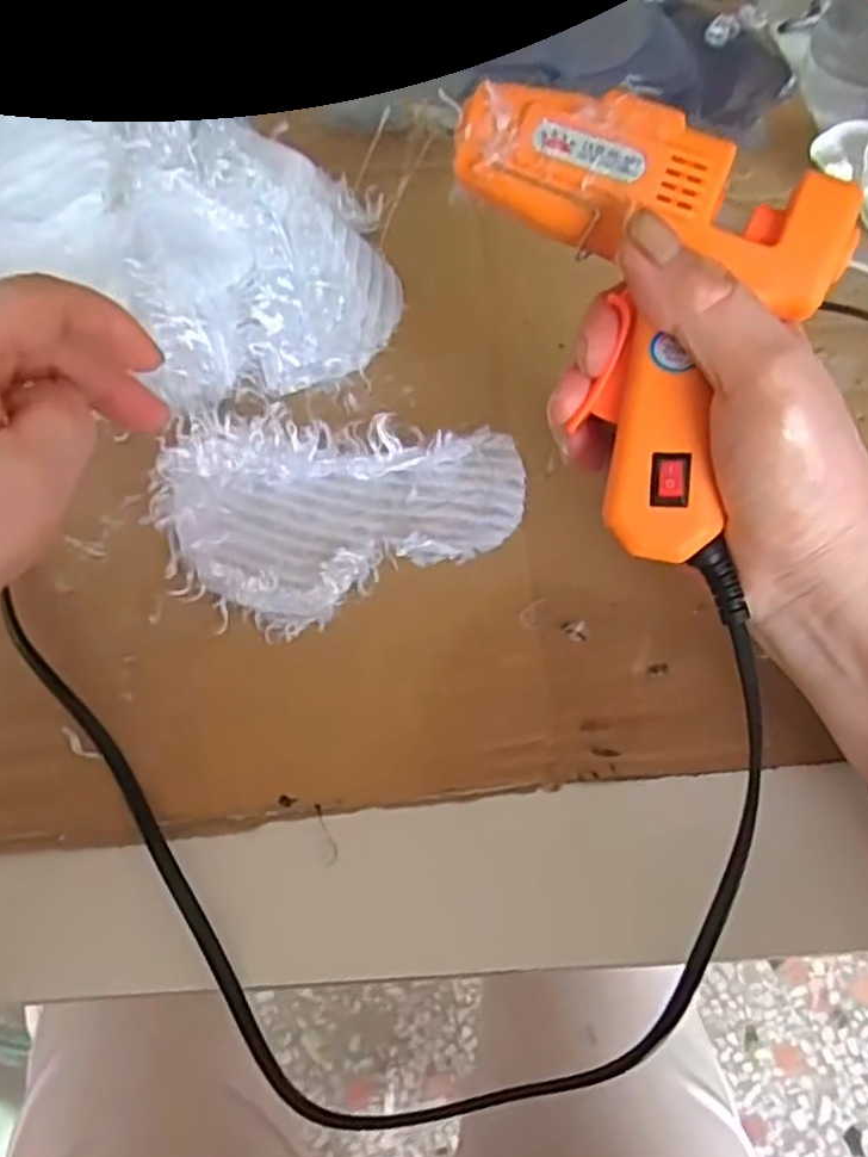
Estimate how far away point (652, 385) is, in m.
0.23
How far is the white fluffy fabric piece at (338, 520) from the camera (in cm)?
30.7
